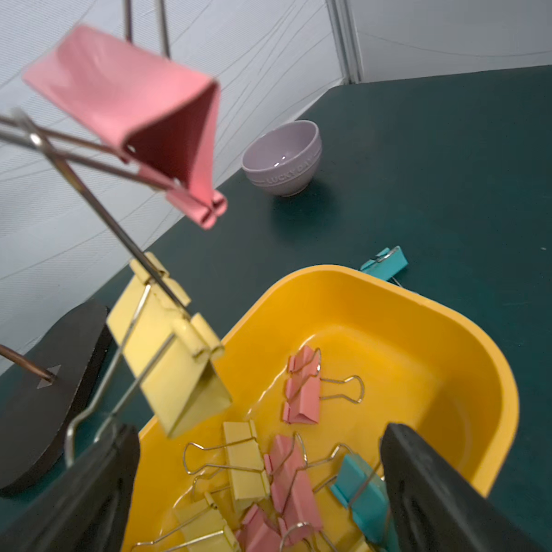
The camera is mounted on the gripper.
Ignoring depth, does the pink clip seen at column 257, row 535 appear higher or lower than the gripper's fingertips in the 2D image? lower
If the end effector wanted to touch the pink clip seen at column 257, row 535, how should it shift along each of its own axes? left by 2 millimetres / down by 126 millimetres / forward by 33 millimetres
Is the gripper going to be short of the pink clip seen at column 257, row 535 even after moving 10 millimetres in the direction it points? yes
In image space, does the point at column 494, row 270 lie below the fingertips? no
